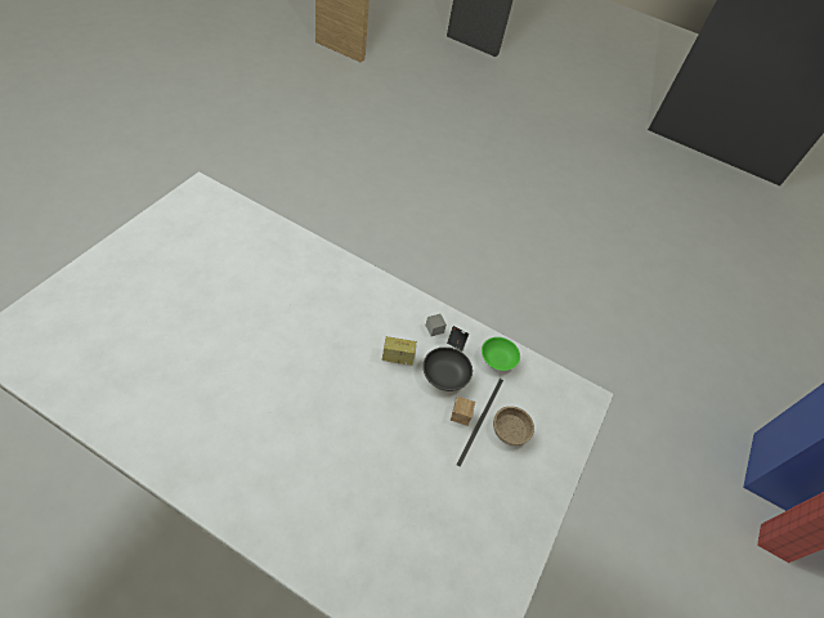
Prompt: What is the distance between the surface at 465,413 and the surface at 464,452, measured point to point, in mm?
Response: ~72 millimeters

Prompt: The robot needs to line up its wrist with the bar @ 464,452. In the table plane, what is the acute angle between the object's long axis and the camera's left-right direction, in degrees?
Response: ~62 degrees

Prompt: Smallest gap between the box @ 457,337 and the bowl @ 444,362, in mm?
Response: ~20 millimeters

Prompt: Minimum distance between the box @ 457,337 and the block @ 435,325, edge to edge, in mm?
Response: ~22 millimeters

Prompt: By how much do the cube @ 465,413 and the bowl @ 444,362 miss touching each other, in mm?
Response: ~18 millimeters

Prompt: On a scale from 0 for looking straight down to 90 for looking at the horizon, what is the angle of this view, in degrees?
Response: ~38 degrees

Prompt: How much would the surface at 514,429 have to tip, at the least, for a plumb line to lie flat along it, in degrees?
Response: ~90 degrees

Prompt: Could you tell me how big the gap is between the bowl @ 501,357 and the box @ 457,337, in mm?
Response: ~34 millimeters

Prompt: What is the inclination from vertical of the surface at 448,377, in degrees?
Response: ~89 degrees

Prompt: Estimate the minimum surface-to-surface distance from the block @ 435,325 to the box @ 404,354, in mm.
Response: ~60 millimeters

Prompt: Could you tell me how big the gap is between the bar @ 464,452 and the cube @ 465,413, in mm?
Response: ~13 millimeters

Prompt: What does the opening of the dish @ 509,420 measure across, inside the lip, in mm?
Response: ~72 millimeters

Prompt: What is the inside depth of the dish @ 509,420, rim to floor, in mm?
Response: ~18 millimeters

